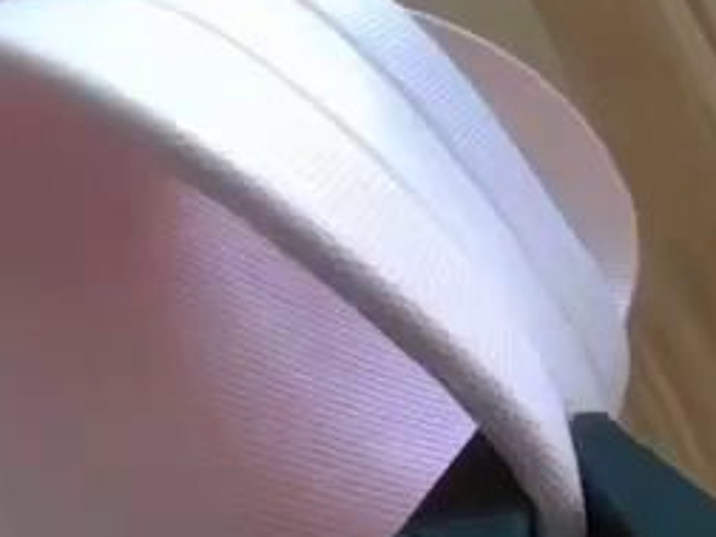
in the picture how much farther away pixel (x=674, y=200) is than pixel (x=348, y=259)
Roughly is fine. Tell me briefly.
The extra depth of pixel (x=674, y=200) over pixel (x=348, y=259) is 16 centimeters.

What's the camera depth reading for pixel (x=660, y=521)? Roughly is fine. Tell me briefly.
Pixel (x=660, y=521) lies at roughly 7 centimeters from the camera.

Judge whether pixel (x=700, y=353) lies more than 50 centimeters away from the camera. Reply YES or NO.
NO

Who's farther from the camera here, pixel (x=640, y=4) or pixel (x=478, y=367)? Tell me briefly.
Looking at pixel (x=640, y=4) and pixel (x=478, y=367), the one further back is pixel (x=640, y=4).

